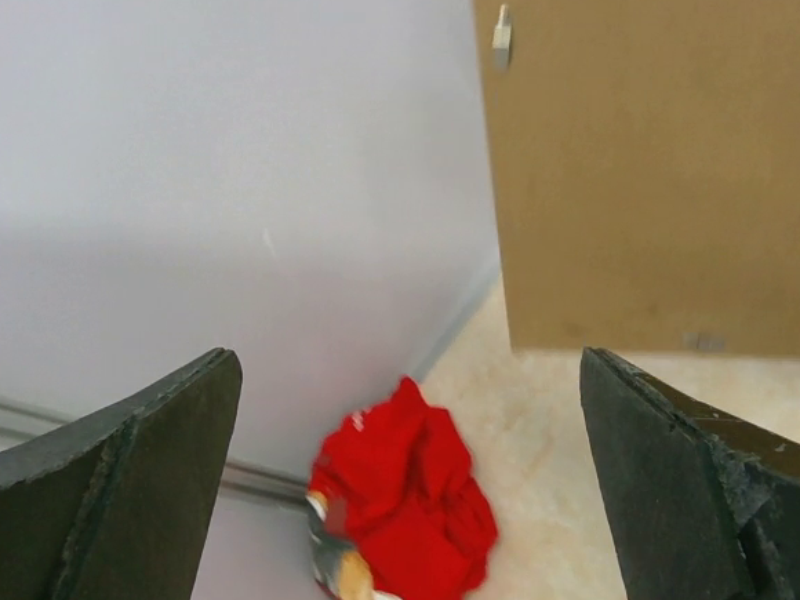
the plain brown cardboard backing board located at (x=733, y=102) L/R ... right
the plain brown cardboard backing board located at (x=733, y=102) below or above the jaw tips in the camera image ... above
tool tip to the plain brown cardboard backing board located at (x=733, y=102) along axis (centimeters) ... 14.4
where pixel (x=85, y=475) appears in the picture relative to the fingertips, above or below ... below
